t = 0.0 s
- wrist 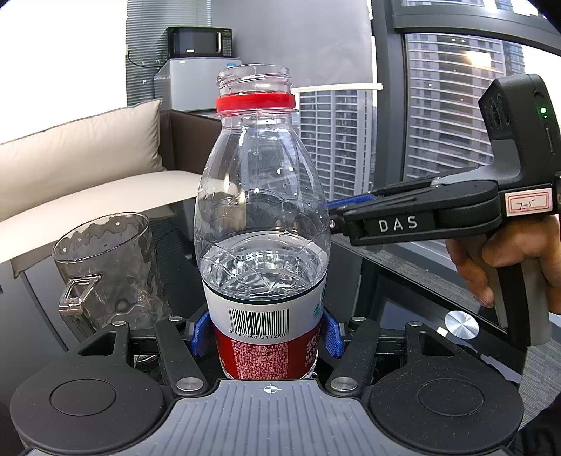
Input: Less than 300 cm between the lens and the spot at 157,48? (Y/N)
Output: Y
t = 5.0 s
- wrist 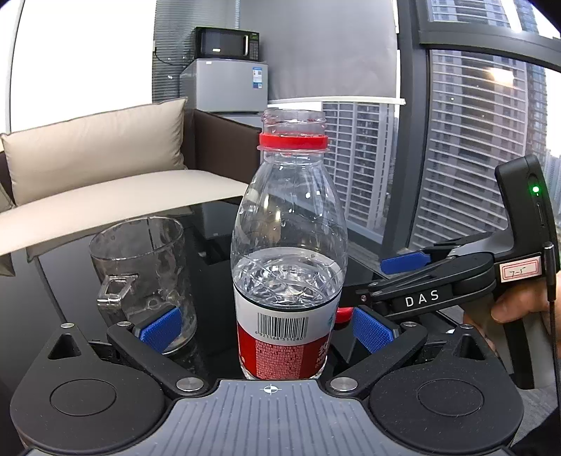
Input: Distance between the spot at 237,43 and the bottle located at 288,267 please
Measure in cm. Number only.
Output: 194.4
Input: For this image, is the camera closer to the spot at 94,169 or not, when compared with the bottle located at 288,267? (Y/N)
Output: N
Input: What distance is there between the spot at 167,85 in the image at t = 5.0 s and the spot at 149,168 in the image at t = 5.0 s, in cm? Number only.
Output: 85.9
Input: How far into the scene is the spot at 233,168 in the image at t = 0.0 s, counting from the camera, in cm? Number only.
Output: 10.1
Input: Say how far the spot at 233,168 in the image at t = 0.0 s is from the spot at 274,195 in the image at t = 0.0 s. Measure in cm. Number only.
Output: 1.9
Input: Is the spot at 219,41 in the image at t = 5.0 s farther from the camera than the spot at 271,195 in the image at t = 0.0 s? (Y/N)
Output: Y
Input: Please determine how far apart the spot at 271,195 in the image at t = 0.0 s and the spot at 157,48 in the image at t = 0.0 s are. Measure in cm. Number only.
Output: 203.9
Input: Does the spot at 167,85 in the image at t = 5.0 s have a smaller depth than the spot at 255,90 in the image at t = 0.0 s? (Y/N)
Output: N
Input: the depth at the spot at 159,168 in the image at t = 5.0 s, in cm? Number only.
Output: 114.0
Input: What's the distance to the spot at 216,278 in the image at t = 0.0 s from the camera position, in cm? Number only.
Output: 10.8
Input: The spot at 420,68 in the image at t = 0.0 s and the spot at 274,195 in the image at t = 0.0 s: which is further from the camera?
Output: spot at 420,68 in the image at t = 0.0 s
